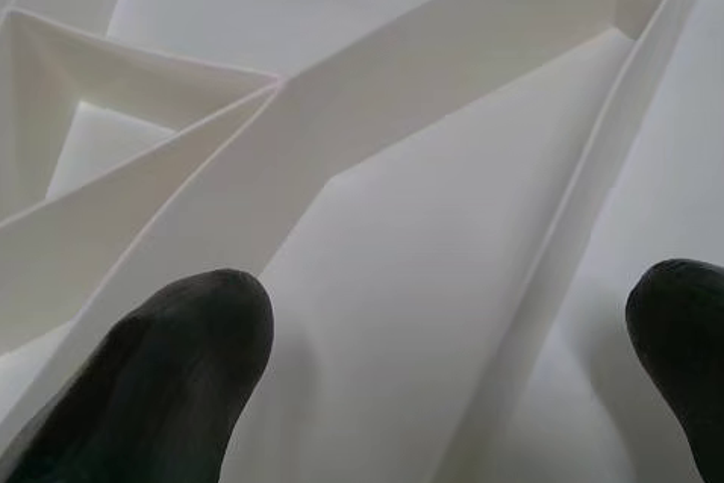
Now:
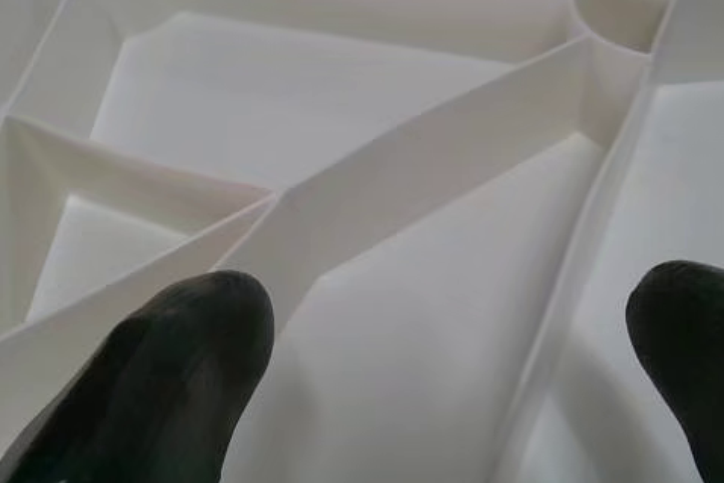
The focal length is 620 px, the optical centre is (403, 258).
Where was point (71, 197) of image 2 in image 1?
[82, 103]
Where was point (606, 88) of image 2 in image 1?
out of view
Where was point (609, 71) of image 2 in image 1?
out of view
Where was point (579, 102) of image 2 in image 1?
out of view
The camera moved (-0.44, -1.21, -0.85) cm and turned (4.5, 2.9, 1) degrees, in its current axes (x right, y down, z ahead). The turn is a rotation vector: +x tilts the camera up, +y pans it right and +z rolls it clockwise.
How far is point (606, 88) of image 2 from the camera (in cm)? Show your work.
Match in image 1: out of view, so can't triangulate
Estimated depth ≈ 17.5 cm
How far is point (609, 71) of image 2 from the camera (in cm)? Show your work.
Match in image 1: out of view, so can't triangulate
Estimated depth ≈ 17.6 cm
